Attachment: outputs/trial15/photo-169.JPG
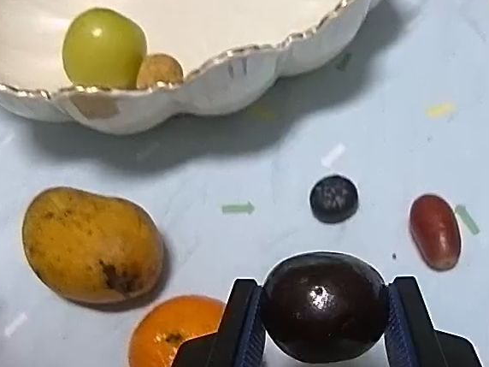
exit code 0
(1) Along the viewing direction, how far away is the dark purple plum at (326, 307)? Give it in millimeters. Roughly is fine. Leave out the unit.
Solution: 105
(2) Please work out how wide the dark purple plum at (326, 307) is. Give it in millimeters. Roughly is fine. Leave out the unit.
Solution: 27
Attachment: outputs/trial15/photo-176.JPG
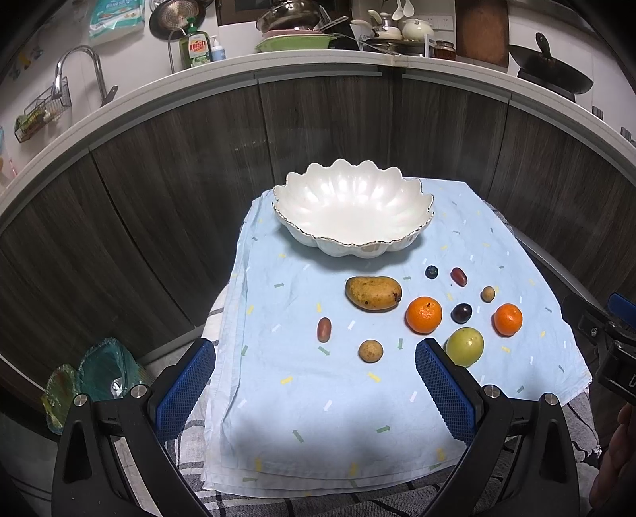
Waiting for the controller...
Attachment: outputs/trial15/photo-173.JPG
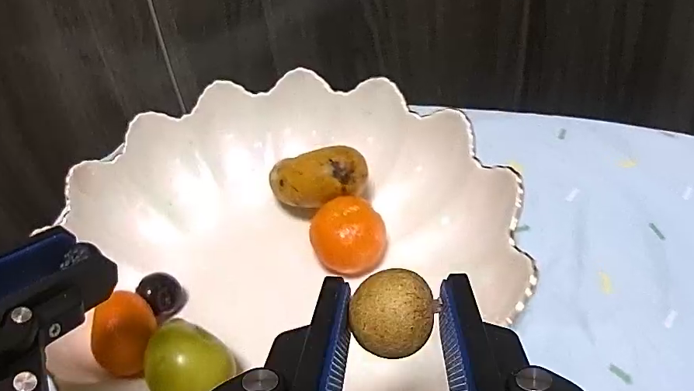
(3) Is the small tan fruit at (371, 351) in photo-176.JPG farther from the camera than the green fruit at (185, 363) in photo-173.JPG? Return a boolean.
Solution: true
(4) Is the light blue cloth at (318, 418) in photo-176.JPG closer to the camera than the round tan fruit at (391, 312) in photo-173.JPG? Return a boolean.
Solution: false
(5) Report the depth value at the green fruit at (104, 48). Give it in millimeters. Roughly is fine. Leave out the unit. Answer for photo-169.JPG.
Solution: 249
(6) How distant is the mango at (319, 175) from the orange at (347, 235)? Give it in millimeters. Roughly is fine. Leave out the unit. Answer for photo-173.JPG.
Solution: 42
